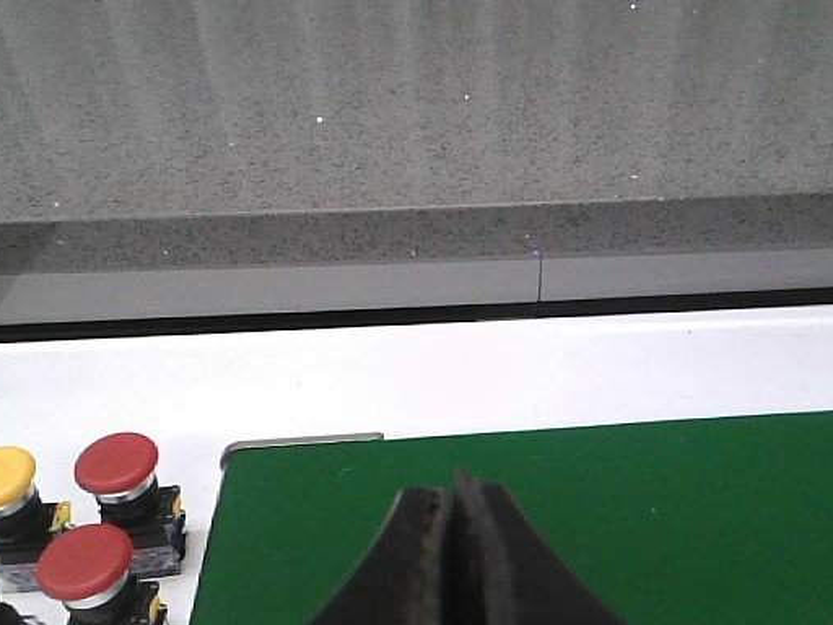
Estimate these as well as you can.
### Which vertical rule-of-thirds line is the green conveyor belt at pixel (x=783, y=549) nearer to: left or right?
right

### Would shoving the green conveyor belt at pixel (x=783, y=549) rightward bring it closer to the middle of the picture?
no

